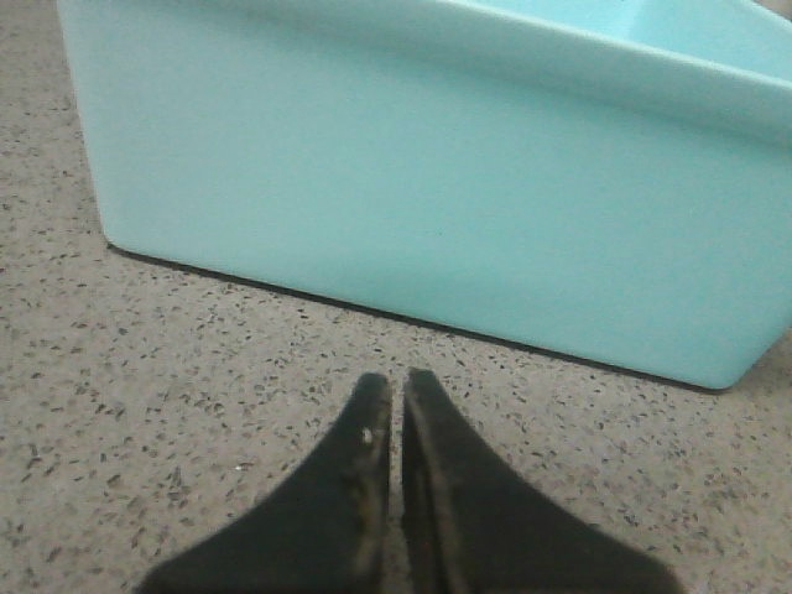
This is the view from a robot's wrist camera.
Measured at the fingertips, my distance to the blue box at (408, 186) is 8.1 cm.
